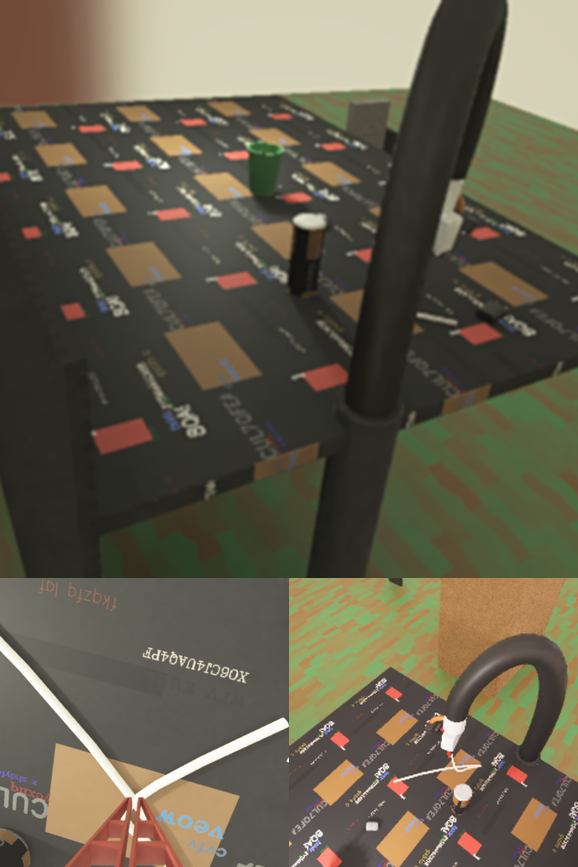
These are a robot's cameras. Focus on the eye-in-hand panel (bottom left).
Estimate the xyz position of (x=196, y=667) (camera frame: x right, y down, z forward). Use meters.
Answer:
(0.034, -0.036, 0.137)

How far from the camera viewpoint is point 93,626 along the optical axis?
0.141 metres

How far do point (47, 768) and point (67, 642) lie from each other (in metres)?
0.100

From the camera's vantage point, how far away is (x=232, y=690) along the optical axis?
0.447ft

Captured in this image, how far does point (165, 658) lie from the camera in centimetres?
13.8

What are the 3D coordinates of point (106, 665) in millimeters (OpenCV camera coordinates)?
(-26, -39, 146)

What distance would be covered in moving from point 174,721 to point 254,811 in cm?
9.2

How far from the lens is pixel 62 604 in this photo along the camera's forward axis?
141mm

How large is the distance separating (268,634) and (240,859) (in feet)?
0.560

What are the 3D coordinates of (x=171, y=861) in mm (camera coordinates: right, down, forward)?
(10, 52, 79)

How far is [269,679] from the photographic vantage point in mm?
131

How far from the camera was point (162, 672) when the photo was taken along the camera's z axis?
0.462 feet

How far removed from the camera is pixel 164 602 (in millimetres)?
130

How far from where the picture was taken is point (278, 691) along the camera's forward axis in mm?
132

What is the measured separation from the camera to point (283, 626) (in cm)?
12.2
